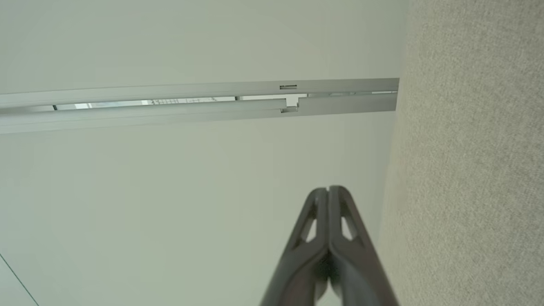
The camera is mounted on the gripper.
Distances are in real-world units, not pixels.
[INFO] pixel (329, 74)–pixel (227, 121) distance: 0.210 m
[INFO] distance from camera to pixel (66, 215): 0.775 m
[INFO] proximity winner pixel (236, 289) vs pixel (7, 93): pixel (7, 93)
[INFO] farther from viewpoint pixel (30, 230) vs pixel (113, 126): pixel (30, 230)
[INFO] pixel (227, 121) depth (from camera): 0.659 m
[INFO] distance from camera to pixel (329, 74): 0.608 m
